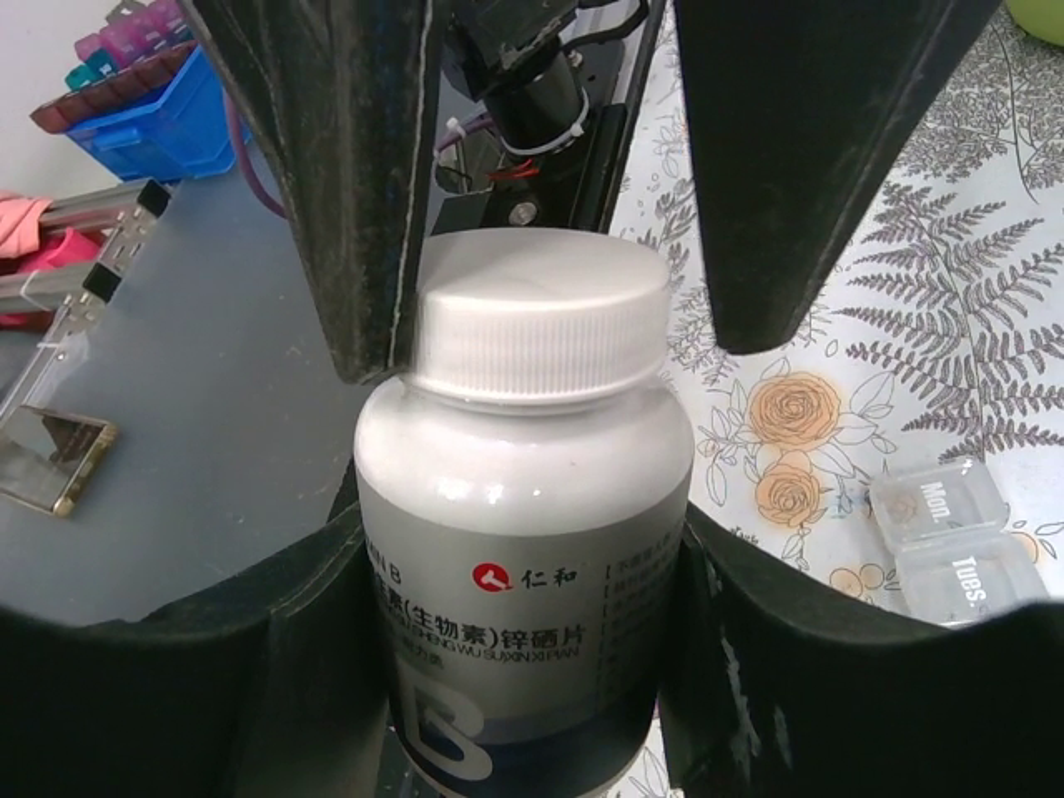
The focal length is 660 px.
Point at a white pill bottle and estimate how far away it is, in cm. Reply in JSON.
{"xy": [522, 464], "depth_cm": 8.2}
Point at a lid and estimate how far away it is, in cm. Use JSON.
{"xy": [534, 316], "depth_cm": 7.5}
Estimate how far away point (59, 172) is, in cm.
90.1
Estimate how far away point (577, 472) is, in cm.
8.3
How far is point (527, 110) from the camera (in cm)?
41.5
